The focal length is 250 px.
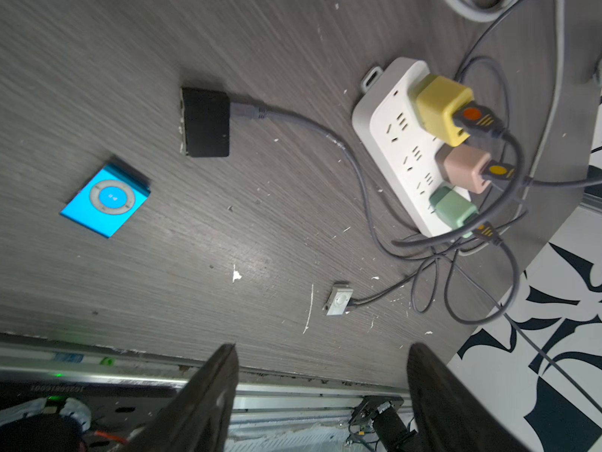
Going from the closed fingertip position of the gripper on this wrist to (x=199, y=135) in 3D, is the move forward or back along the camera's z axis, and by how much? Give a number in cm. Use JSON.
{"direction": "forward", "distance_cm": 7.1}

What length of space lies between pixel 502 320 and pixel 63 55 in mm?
1044

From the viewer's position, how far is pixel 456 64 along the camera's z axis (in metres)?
0.25

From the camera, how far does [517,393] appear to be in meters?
0.68

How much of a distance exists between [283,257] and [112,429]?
22.6 centimetres

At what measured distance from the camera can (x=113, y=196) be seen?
0.17 m

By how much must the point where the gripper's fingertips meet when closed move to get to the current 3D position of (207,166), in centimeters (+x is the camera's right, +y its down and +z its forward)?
(-7.6, -8.9, 9.5)

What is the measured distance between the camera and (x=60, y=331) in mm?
203

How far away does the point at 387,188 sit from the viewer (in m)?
0.29

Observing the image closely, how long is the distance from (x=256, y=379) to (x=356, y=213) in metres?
0.24

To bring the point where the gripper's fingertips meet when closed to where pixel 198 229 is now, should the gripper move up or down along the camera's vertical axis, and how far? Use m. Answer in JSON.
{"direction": "up", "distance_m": 0.045}

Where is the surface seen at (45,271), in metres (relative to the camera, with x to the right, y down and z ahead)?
(-0.168, 0.028, 0.180)

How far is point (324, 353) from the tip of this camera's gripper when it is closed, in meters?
0.32

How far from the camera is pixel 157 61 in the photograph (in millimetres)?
152

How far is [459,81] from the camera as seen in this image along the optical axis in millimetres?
259

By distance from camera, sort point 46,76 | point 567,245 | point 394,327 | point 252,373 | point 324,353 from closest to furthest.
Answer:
point 46,76
point 252,373
point 324,353
point 394,327
point 567,245

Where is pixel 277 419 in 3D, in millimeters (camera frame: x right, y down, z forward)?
(-35, 279, 401)

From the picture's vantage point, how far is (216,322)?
266 mm

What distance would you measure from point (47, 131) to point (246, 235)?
0.450 feet

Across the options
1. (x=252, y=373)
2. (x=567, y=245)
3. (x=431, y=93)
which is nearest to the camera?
(x=431, y=93)

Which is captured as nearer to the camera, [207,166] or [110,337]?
[207,166]

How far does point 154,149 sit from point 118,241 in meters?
0.07

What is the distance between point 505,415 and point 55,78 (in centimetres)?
104.6

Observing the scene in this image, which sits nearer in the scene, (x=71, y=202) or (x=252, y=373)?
(x=71, y=202)

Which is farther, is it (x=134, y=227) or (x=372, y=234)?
(x=372, y=234)

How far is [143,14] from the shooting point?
0.463 feet

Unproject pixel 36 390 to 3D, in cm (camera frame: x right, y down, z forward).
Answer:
(-20.3, 11.8, 21.4)
